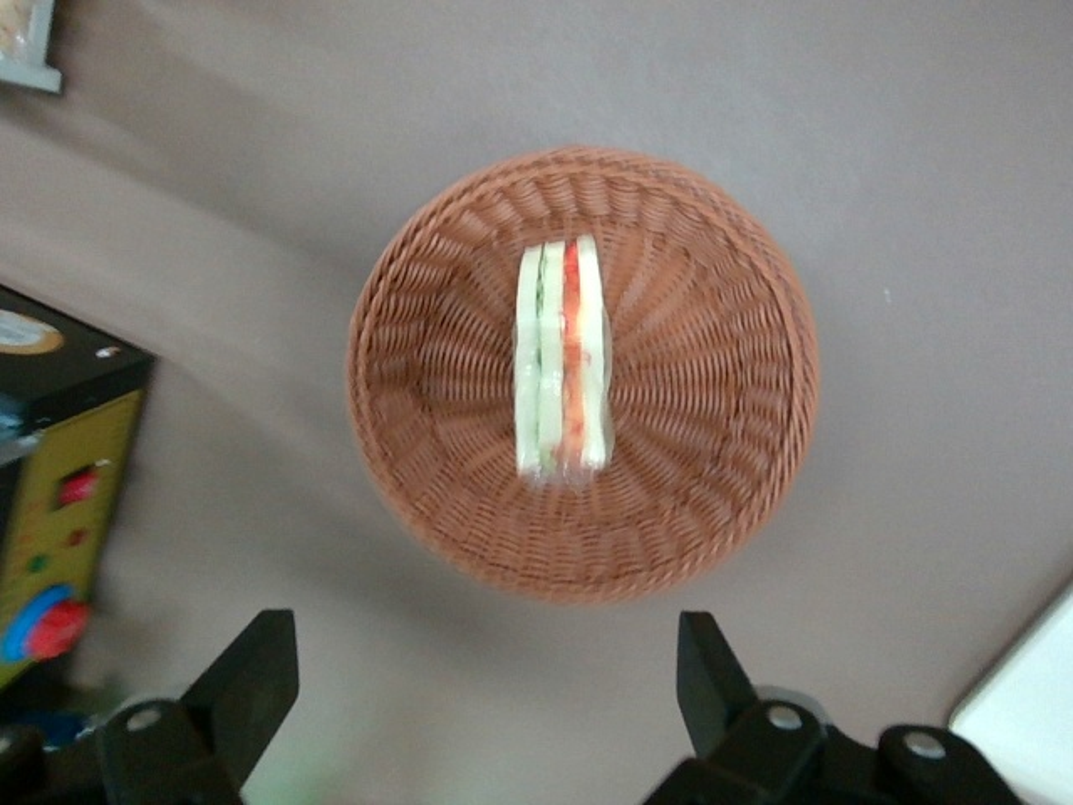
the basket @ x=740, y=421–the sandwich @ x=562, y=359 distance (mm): 153
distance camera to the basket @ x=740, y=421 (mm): 442
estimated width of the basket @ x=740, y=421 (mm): 289
